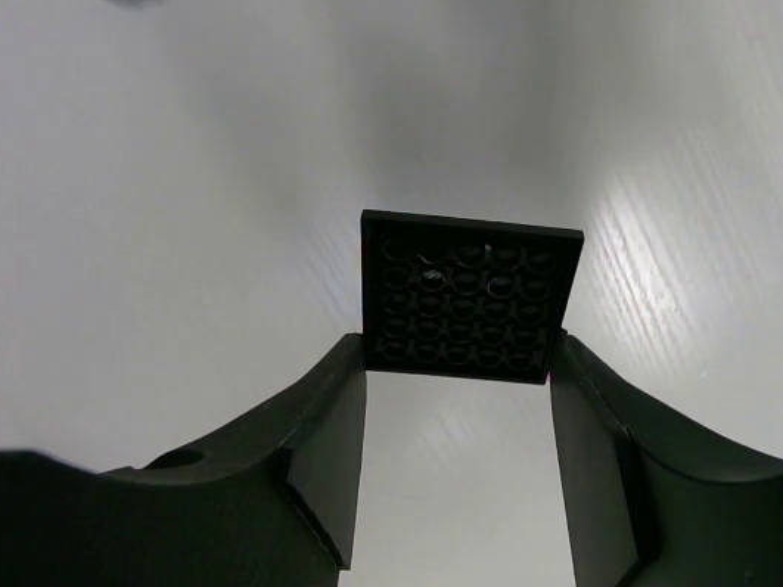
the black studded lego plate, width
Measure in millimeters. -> ~47 millimetres
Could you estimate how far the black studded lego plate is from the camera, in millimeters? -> ~134 millimetres
